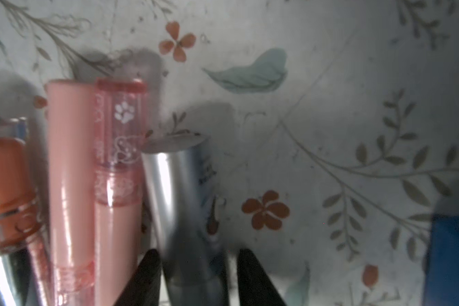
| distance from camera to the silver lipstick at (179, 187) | 7.2 centimeters |
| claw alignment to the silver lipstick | left by 0.8 centimeters, then up by 4.1 centimeters |
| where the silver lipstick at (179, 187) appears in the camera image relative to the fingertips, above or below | above |
